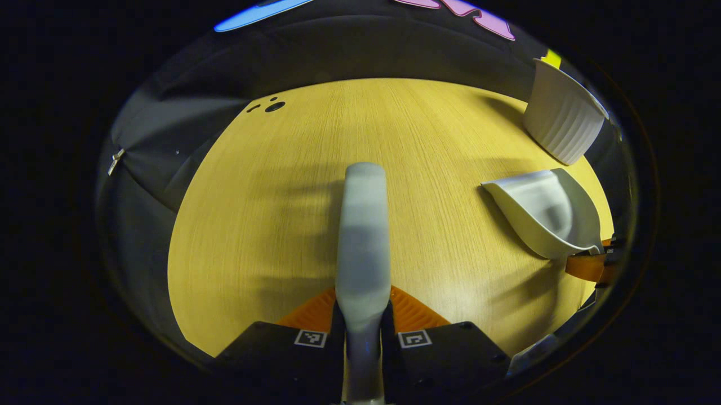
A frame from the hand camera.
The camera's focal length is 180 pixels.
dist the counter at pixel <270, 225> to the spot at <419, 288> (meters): 0.169
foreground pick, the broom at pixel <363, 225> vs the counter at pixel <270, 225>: broom
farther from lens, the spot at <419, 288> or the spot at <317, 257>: spot at <317, 257>
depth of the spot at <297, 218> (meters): 0.184
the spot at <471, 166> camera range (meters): 0.196
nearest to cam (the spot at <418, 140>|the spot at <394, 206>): spot at <394, 206>
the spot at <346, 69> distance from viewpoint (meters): 0.332
